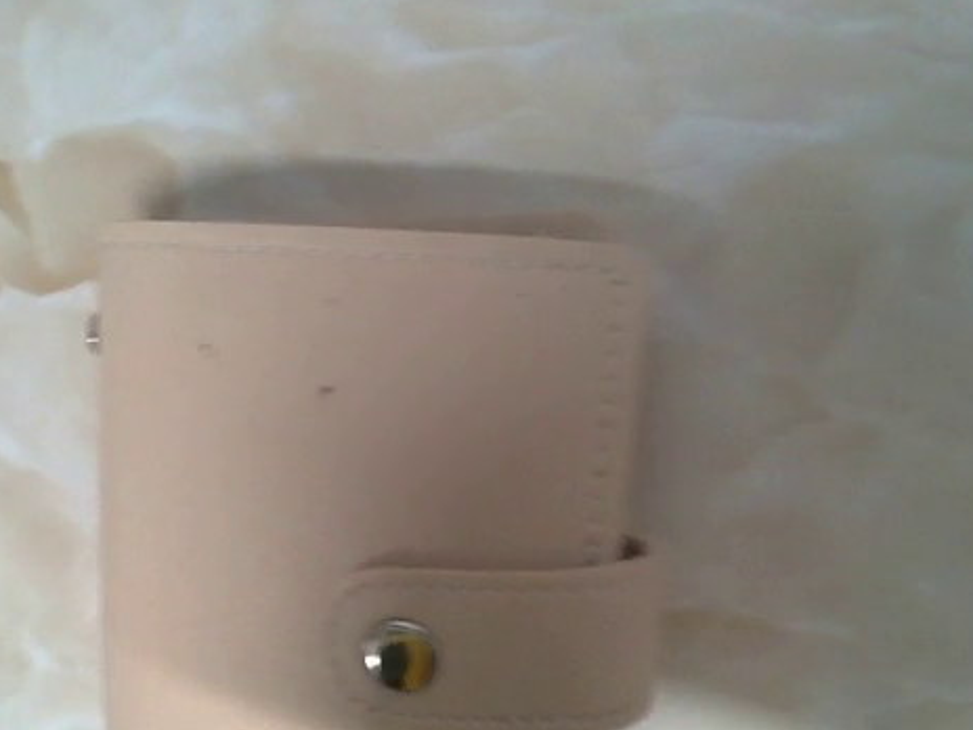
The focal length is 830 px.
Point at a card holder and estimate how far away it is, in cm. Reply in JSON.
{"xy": [370, 521], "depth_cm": 10.4}
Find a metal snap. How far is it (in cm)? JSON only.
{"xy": [399, 657], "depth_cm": 10.4}
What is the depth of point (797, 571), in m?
0.110
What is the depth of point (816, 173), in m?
0.102
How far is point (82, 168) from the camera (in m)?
0.129
